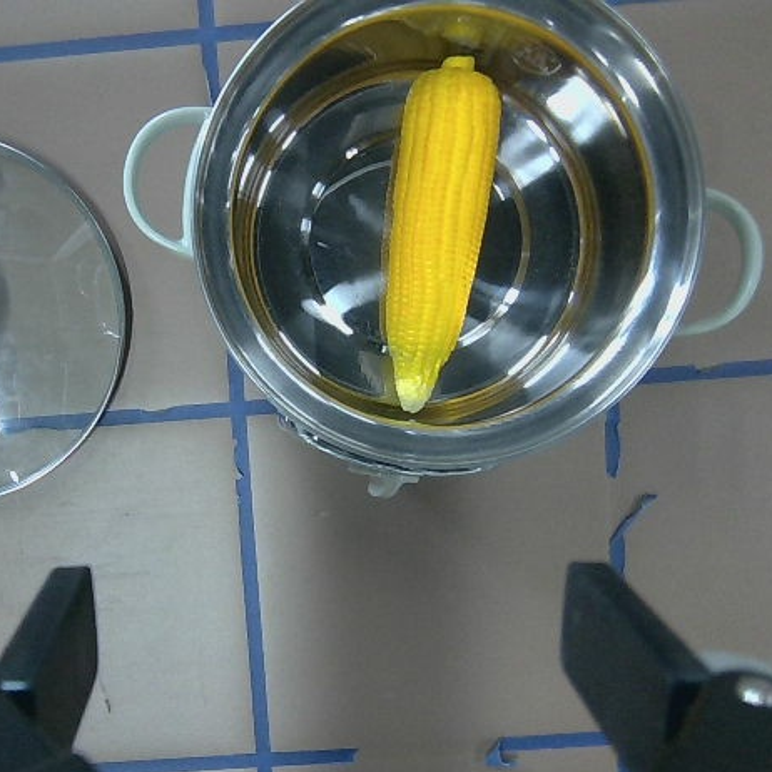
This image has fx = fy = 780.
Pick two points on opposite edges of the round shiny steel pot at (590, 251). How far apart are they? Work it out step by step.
Real size: about 23.8 cm
Opposite edges: (235, 360), (658, 59)
Size in the image = sqrt((658 - 235)^2 + (360 - 59)^2) = 519 px
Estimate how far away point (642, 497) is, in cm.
50.2
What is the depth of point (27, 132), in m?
0.500
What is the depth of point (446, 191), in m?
0.398
